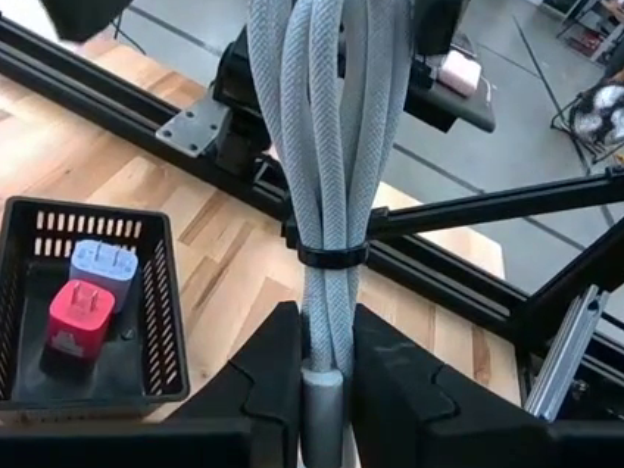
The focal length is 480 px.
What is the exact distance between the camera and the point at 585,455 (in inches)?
1.43

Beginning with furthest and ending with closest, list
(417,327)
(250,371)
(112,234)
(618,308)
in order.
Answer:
(618,308) > (417,327) > (112,234) > (250,371)

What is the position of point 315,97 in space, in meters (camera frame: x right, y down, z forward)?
(0.000, -0.022, 0.077)

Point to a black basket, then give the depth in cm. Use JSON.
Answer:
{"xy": [83, 212], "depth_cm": 33.7}

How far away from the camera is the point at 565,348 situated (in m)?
0.460

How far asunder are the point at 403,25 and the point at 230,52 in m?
0.373

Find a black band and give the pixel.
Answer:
(334, 256)

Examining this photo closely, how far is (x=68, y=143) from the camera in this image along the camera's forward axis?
0.451 m

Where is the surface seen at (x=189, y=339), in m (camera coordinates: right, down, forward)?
(-0.095, 0.081, 0.359)

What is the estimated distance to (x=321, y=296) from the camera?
8.8cm

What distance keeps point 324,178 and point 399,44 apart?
0.079ft

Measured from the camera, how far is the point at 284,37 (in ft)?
0.252

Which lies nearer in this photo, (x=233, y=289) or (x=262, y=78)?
(x=262, y=78)

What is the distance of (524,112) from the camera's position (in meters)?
3.980

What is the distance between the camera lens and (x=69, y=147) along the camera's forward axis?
0.447 meters

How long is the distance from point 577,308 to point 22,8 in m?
0.714

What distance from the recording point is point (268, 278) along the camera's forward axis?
1.448 ft

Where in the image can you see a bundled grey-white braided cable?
[327,134]

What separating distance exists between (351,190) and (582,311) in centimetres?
45.9

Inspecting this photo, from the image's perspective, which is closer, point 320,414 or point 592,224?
point 320,414
